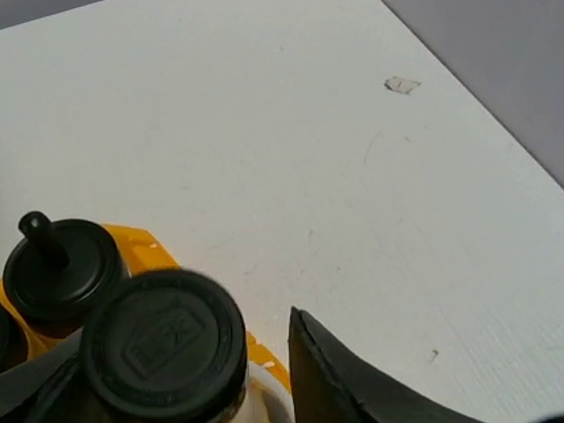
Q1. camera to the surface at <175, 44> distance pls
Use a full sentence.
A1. Looking through the camera, the surface at <175, 44> is about 56.0 cm away.

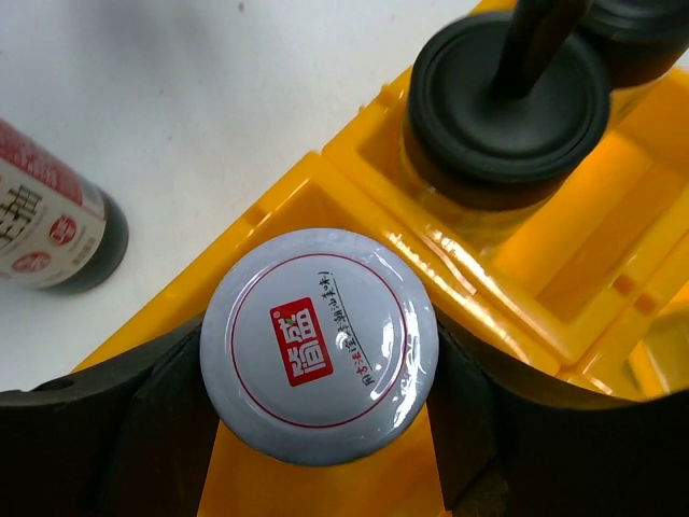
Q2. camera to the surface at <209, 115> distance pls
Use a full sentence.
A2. Looking through the camera, the surface at <209, 115> is about 26.0 cm away.

